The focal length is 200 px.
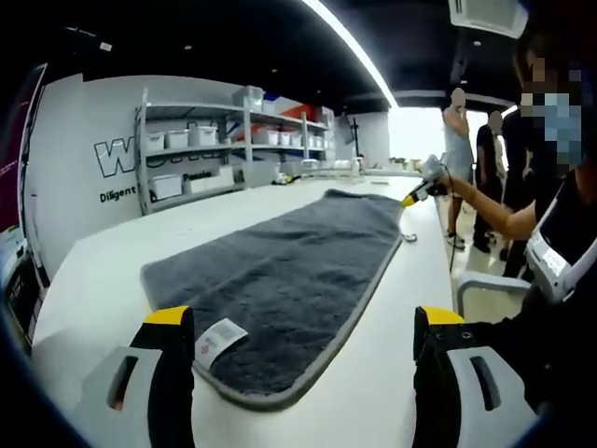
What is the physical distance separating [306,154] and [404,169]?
196.5 centimetres

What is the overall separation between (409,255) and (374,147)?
20.398 feet

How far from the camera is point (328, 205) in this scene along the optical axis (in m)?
0.635

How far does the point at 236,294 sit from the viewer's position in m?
0.214

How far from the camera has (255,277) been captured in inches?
9.88

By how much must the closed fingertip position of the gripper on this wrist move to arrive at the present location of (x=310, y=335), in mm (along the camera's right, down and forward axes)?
(9, 47, 28)

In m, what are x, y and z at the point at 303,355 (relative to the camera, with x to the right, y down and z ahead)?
(0.001, 0.104, 0.132)

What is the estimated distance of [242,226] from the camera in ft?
1.646

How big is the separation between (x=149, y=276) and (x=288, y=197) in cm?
70.6

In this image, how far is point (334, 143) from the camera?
208.40 inches

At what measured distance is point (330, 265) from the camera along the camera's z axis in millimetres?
272

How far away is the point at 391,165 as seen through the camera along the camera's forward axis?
3433 millimetres

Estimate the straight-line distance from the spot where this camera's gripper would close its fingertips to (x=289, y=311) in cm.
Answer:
7.3

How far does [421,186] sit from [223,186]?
2530 mm

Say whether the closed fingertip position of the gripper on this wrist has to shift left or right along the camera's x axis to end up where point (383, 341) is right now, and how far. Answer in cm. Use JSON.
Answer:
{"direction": "right", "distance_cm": 7.4}

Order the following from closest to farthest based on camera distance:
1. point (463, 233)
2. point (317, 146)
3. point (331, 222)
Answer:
point (331, 222) → point (463, 233) → point (317, 146)

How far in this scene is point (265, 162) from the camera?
2.601m

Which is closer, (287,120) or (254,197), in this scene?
(254,197)

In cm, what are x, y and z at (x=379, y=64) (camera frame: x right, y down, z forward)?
(162.4, -334.3, 295.0)

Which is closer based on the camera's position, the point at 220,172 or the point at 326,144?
the point at 220,172

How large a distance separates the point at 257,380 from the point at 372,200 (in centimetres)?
66.8

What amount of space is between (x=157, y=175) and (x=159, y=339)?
285.7cm

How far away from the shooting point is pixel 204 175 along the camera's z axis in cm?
272.9

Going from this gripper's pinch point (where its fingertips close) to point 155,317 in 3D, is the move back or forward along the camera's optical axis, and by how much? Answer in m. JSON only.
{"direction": "back", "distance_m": 0.048}

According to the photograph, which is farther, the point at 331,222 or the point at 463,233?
the point at 463,233

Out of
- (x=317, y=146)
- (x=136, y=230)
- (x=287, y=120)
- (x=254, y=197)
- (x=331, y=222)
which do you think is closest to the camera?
(x=331, y=222)

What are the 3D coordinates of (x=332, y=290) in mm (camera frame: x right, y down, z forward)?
(35, 77, 217)
